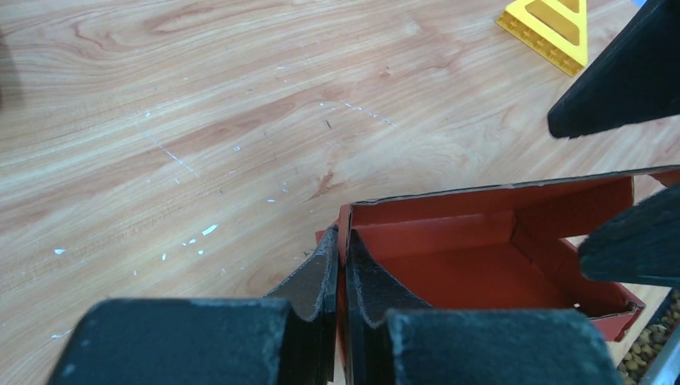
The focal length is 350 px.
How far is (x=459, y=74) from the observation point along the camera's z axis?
29.9cm

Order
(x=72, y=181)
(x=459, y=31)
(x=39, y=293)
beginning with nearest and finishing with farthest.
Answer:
(x=39, y=293)
(x=72, y=181)
(x=459, y=31)

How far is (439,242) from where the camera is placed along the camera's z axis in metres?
0.202

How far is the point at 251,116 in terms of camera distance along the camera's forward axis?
0.748ft

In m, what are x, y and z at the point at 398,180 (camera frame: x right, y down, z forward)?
(0.036, -0.011, 0.239)

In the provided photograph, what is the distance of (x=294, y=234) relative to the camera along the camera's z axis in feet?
0.670

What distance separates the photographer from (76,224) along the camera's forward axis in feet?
0.577

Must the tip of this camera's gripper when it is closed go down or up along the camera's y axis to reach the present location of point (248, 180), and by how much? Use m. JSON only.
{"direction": "up", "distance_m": 0.027}

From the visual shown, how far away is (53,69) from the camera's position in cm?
20.5

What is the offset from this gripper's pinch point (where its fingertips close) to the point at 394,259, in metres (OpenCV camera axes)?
(0.029, 0.020, 0.052)

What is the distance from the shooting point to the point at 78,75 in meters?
0.208

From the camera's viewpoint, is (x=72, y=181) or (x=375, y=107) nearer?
(x=72, y=181)

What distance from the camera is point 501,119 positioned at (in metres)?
0.291

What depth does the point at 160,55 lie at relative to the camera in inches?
8.98

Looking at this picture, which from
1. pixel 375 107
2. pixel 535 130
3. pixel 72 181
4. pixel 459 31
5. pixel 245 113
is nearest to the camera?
pixel 72 181

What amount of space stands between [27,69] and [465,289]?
0.913 feet

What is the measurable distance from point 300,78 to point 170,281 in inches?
6.31

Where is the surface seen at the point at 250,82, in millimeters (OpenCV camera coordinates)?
(-66, -78, 239)

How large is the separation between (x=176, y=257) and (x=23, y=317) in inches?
2.61

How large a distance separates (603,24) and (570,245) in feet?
1.225

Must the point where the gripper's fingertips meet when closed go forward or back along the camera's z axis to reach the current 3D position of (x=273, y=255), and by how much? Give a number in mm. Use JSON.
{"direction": "forward", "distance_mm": 47}

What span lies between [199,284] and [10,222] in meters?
0.095

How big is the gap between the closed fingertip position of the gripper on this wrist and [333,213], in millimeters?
68

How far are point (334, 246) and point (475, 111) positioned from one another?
0.713 ft

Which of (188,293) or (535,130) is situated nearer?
(188,293)

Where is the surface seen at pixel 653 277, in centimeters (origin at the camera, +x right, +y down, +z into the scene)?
(7.3, 1.9, 8.2)
